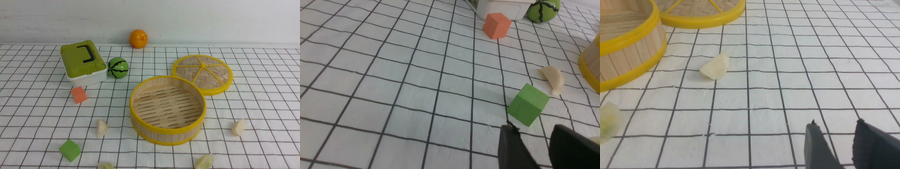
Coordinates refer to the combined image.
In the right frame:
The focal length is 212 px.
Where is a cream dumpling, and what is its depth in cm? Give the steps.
Pixel: (715, 66)
Opposite edges: (711, 59), (723, 75)
Span in the image = √((723 - 711)² + (75 - 59)²) = 20 px
Actual span ≈ 3.1 cm
Depth = focal length × actual span / span in the image = 212 × 3.1 / 20 = 32.9 cm
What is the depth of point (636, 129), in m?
0.253
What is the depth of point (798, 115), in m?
0.276
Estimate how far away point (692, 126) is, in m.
0.259
